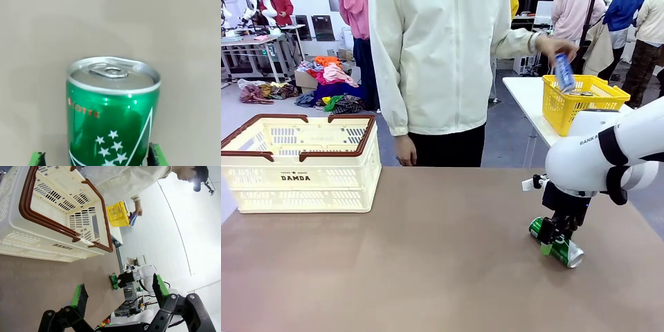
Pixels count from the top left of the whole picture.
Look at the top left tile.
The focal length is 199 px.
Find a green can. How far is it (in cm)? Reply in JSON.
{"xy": [111, 145], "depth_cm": 10.5}
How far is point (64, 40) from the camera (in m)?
0.128
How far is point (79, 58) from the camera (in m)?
0.133
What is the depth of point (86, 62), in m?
0.132
